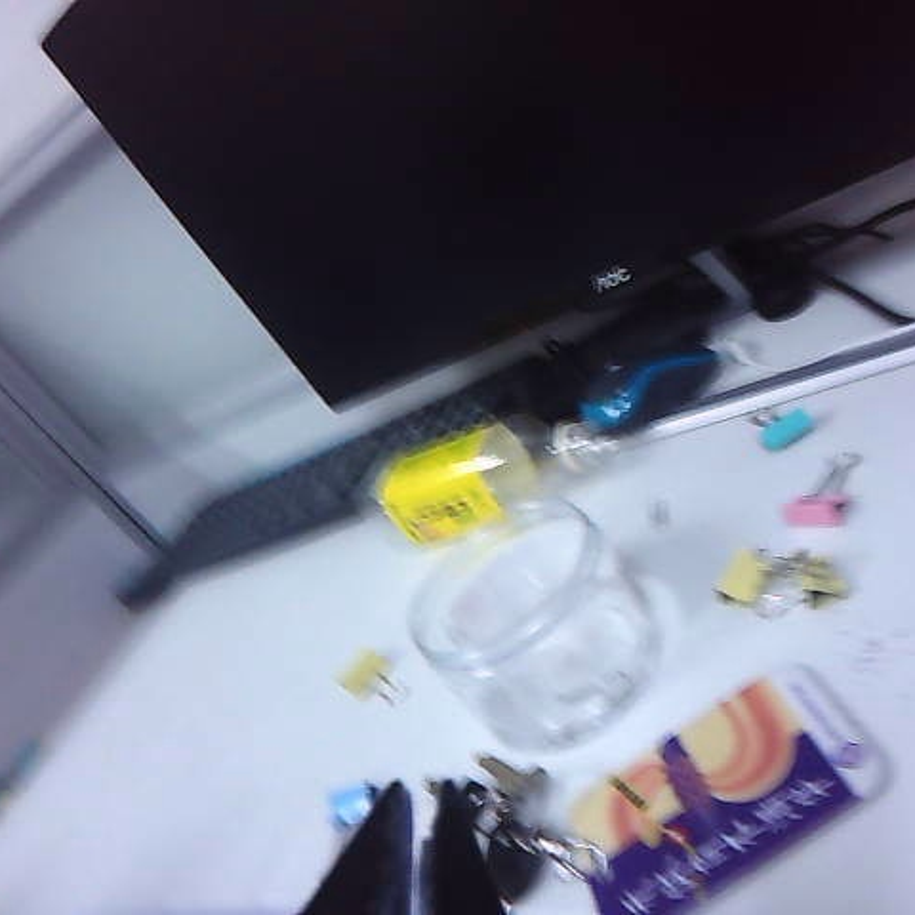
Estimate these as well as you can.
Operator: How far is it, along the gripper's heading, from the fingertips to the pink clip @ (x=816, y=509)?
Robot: 26.6 centimetres
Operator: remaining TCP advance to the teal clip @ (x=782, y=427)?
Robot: 33.8 centimetres
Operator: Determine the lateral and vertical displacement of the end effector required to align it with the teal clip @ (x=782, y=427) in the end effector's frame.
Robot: right 14.6 centimetres and down 14.5 centimetres
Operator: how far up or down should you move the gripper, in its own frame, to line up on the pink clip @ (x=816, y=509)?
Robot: down 14.7 centimetres
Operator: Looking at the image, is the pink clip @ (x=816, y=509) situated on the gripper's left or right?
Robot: right
